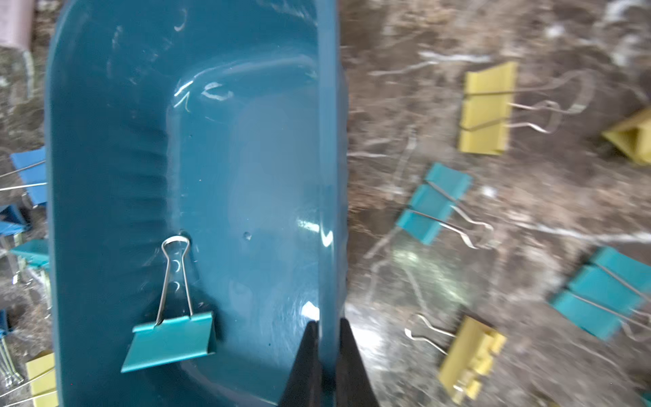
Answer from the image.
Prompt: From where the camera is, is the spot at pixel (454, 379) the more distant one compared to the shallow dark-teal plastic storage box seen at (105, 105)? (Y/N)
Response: Y

